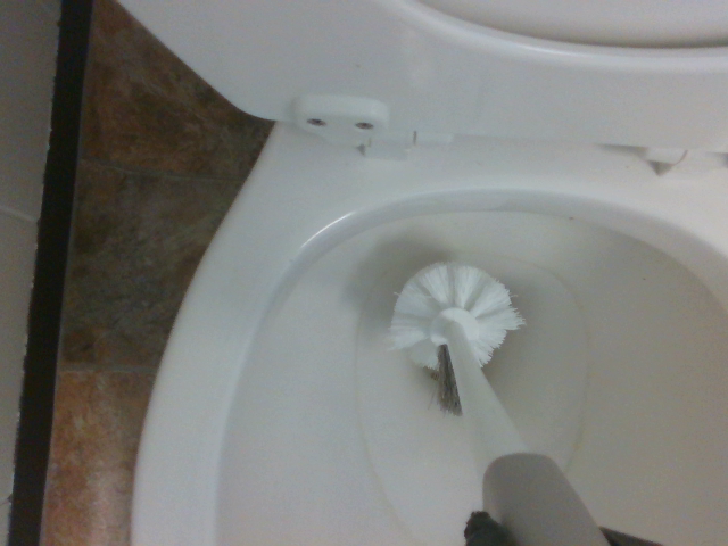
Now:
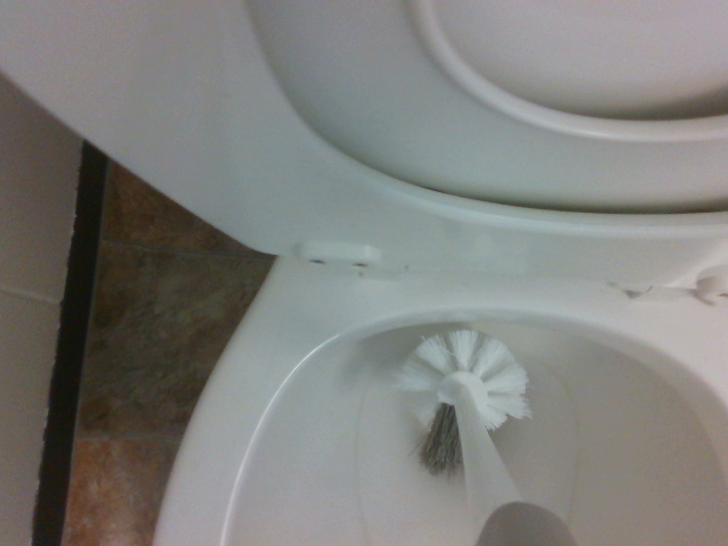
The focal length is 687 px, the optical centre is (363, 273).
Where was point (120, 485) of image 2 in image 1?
[106, 418]
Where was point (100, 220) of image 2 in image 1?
[78, 138]
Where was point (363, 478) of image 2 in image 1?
[363, 398]
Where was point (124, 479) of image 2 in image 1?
[111, 412]
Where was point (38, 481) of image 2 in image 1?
[18, 412]
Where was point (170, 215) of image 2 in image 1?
[152, 135]
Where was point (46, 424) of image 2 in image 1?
[25, 352]
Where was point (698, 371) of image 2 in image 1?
out of view
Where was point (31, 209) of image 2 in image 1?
[0, 117]
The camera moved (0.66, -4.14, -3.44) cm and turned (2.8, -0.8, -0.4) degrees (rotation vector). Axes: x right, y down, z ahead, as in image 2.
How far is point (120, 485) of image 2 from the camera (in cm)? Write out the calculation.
Match in image 1: (106, 418)
Lens distortion: small
Corrected for the turn = (106, 418) rotated by (-2.8, 0.8, 0.4) degrees = (113, 451)
Disparity in y = 451 - 485 = -34 px
Pixels from centre = 451 - 273 = 178 px
Depth = (focal length * move down - pixels from centre * move ahead) / disparity = (687 * (-4.14) - 178 * (-3.44)) / (-34) = (-2844.18 - (-612.32)) / (-34) = -2231.86 / (-34) = 65.6 cm
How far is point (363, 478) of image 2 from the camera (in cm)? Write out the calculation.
Match in image 1: (363, 398)
Lens distortion: small
Corrected for the turn = (363, 398) rotated by (-2.8, 0.8, 0.4) degrees = (372, 433)
Disparity in y = 433 - 478 = -45 px
Pixels from centre = 433 - 273 = 160 px
Depth = (focal length * move down - pixels from centre * move ahead) / disparity = (687 * (-4.14) - 160 * (-3.44)) / (-45) = (-2844.18 - (-550.4)) / (-45) = -2293.78 / (-45) = 51.0 cm
